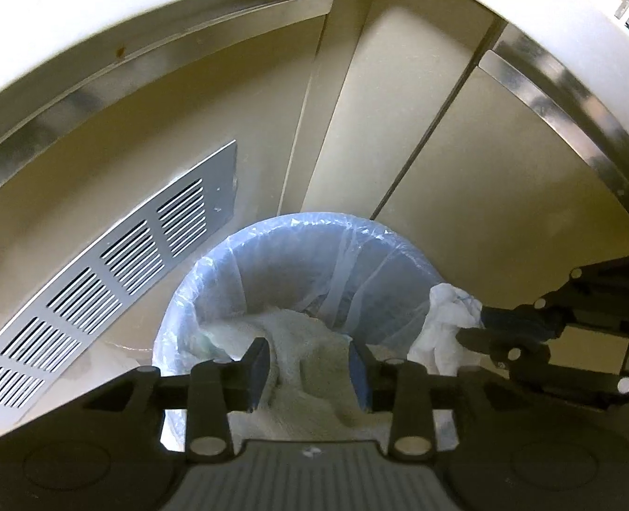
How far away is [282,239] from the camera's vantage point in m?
0.29

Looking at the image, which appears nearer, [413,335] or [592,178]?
[592,178]

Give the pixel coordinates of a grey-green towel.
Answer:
(320, 363)

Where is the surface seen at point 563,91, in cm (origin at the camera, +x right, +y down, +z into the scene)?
(12.5, -8.2, 12.9)

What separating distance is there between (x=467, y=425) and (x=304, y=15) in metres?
0.17

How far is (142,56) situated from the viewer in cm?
9.4

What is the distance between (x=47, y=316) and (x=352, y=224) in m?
0.23

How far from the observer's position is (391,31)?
17.5 cm

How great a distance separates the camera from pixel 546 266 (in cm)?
20.7

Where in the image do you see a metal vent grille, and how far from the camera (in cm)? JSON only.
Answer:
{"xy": [100, 288], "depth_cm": 16.5}

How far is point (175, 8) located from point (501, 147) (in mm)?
182

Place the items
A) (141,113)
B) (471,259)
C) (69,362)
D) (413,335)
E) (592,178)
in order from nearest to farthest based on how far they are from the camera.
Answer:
(141,113), (592,178), (69,362), (471,259), (413,335)

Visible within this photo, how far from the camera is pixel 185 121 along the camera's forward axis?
138 mm

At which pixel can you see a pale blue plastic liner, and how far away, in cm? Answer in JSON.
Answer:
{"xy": [302, 251], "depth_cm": 30.3}

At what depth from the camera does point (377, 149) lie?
0.25 metres

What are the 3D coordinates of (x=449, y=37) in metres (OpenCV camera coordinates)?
(0.074, -0.119, 0.155)

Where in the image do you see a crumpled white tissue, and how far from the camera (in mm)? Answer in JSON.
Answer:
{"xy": [447, 321], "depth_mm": 202}

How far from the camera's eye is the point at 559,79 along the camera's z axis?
0.412ft

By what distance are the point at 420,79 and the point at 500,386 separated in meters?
0.18

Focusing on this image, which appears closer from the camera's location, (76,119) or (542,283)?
(76,119)

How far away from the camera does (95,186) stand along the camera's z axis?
11.9 cm
